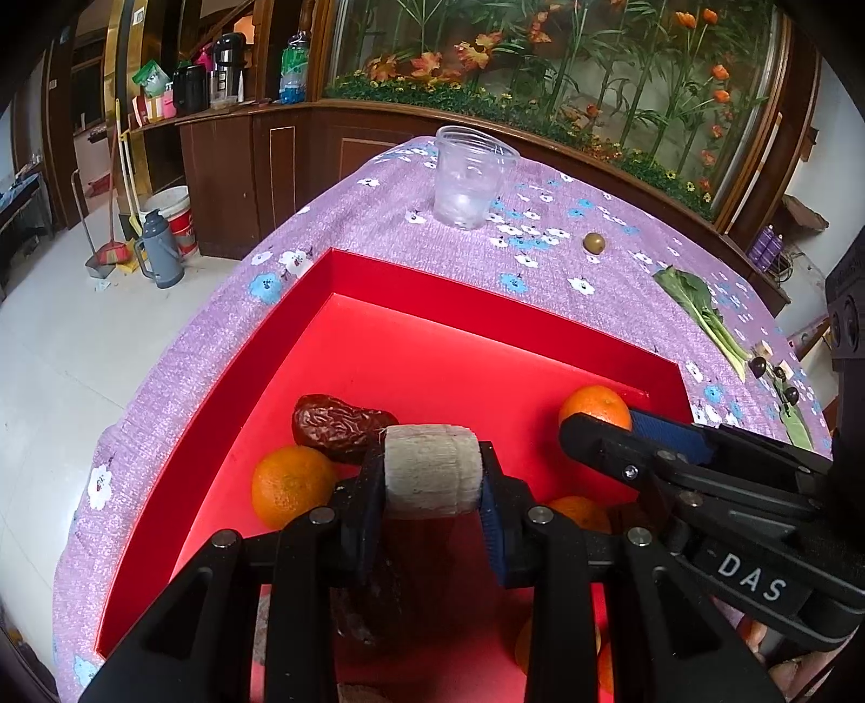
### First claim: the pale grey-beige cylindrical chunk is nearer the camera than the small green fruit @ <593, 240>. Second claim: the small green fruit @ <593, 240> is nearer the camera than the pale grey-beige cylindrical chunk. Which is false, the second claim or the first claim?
The second claim.

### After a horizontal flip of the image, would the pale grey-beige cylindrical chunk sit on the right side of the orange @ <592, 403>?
Yes.

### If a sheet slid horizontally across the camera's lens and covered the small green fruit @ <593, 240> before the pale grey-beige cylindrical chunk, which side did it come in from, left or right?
Right.

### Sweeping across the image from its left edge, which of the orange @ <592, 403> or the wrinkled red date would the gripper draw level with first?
The wrinkled red date.

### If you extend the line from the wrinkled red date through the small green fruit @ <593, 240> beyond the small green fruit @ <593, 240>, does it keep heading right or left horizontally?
Right.

